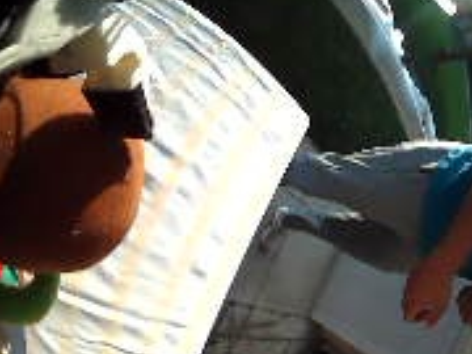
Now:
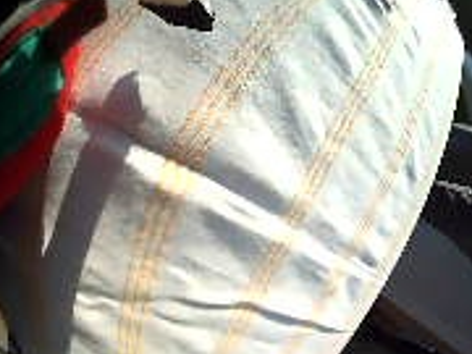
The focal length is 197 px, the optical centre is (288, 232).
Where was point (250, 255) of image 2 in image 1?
[98, 323]
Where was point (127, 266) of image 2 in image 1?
[60, 324]
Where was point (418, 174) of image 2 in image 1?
[205, 270]
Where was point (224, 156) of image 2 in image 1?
[78, 290]
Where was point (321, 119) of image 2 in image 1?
[111, 269]
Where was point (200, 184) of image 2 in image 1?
[74, 300]
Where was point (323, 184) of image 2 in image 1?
[121, 294]
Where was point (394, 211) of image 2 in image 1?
[184, 296]
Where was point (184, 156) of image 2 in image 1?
[67, 291]
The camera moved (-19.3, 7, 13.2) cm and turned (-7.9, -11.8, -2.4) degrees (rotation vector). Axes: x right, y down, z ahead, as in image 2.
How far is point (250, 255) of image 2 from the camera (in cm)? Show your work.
Match in image 1: (98, 323)
Lens distortion: too large to triangulate
Depth by eye ≈ 10.6 cm
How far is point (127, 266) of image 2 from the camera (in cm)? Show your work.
Match in image 1: (60, 324)
Lens distortion: too large to triangulate
Depth by eye ≈ 7.4 cm
